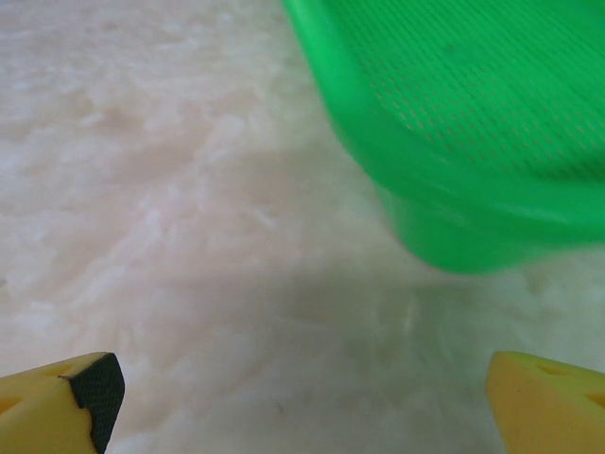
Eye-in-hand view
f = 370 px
Between the spot at pixel column 423, row 438 and the spot at pixel column 99, row 325, the one more in the foreground is the spot at pixel column 423, row 438.
Looking at the spot at pixel column 523, row 92 and the spot at pixel column 359, row 216, the one further back is the spot at pixel column 523, row 92.
The camera's distance to the spot at pixel column 334, row 133 comes out to 23.1 centimeters.
Comparing the spot at pixel column 477, row 344 with the spot at pixel column 540, row 22, the nearer to the camera is the spot at pixel column 477, row 344.
Measured point to point, the spot at pixel column 423, row 438 and the spot at pixel column 477, row 344 are 4.4 centimeters apart.
